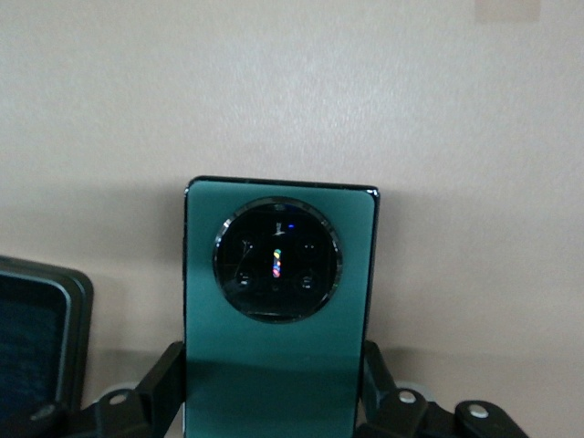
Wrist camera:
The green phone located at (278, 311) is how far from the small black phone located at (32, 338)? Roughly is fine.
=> 10 cm
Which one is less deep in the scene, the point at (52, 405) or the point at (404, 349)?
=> the point at (52, 405)
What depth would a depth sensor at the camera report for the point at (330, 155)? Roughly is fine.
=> 13 cm
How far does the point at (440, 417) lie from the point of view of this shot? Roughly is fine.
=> 11 cm
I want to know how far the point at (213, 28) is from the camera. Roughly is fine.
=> 13 cm
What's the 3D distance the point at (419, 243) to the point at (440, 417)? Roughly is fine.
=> 6 cm
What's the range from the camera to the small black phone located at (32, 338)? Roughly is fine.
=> 13 cm
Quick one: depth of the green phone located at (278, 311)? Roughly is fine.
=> 13 cm
